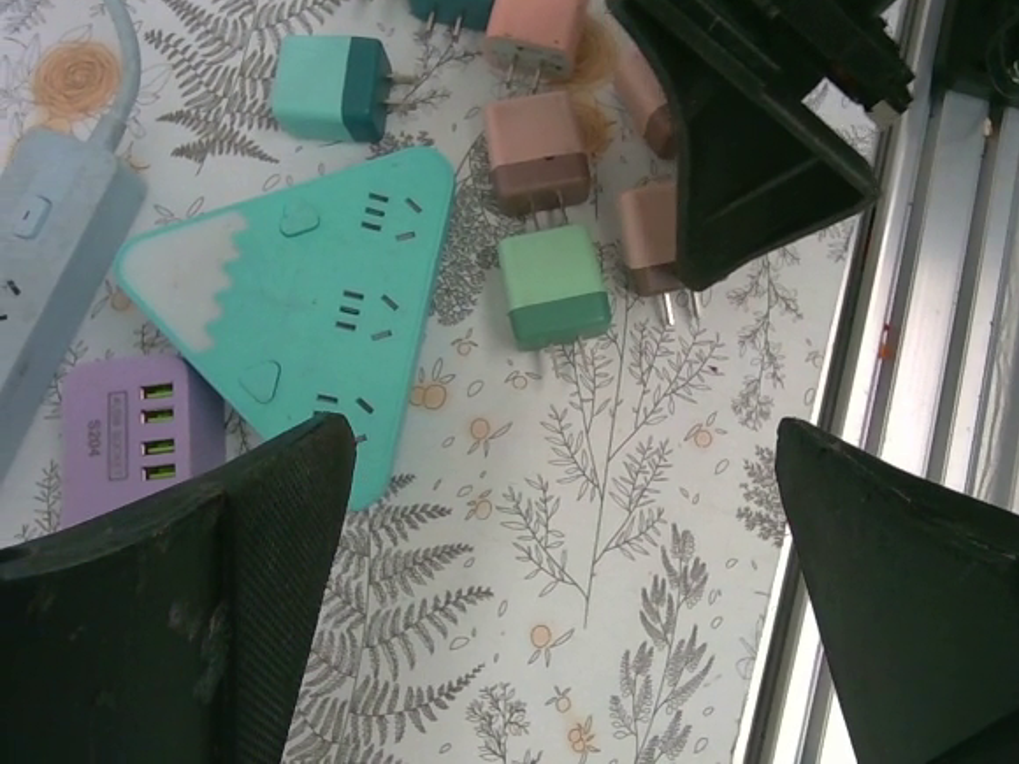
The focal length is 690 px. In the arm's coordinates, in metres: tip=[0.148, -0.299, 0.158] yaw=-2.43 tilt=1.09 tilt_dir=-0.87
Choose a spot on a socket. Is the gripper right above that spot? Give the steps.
Socket: at (294, 290)
Spot straight below the gripper: (557, 463)
Error right in the image ≈ -0.103 m
Error up in the image ≈ 0.064 m
Image right, in the arm's axes = (cos(yaw), sin(yaw)) = (cos(-2.43), sin(-2.43)) = (-0.757, -0.653)
Image up, in the arm's axes = (-sin(yaw), cos(yaw)) = (0.653, -0.757)
Move = error right × image right + error up × image up = -0.103 × (-0.757, -0.653) + 0.064 × (0.653, -0.757) = (0.120, 0.019) m
Target = tip + move = (0.148, -0.299) + (0.120, 0.019) = (0.268, -0.280) m
Distance to move = √(0.120² + 0.019²) = 0.121 m
Lined up (within 0.02 m)? 0.121 ≥ 0.02, so no
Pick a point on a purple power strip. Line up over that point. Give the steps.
Purple power strip: at (143, 417)
Spot straight below the gripper: (557, 463)
Error right in the image ≈ -0.161 m
Error up in the image ≈ 0.015 m
Image right, in the arm's axes = (cos(yaw), sin(yaw)) = (cos(-2.43), sin(-2.43)) = (-0.757, -0.653)
Image up, in the arm's axes = (-sin(yaw), cos(yaw)) = (0.653, -0.757)
Move = error right × image right + error up × image up = -0.161 × (-0.757, -0.653) + 0.015 × (0.653, -0.757) = (0.132, 0.094) m
Target = tip + move = (0.148, -0.299) + (0.132, 0.094) = (0.280, -0.205) m
Distance to move = √(0.132² + 0.094²) = 0.162 m
Lined up already (within 0.02 m)? 0.162 ≥ 0.02, so no
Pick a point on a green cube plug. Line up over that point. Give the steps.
Green cube plug: at (552, 271)
Spot straight below the gripper: (557, 463)
Error right in the image ≈ -0.002 m
Error up in the image ≈ 0.077 m
Image right, in the arm's axes = (cos(yaw), sin(yaw)) = (cos(-2.43), sin(-2.43)) = (-0.757, -0.653)
Image up, in the arm's axes = (-sin(yaw), cos(yaw)) = (0.653, -0.757)
Move = error right × image right + error up × image up = -0.002 × (-0.757, -0.653) + 0.077 × (0.653, -0.757) = (0.052, -0.057) m
Target = tip + move = (0.148, -0.299) + (0.052, -0.057) = (0.200, -0.356) m
Distance to move = √(0.052² + (-0.057)²) = 0.077 m
Lined up already (within 0.02 m)? 0.077 ≥ 0.02, so no
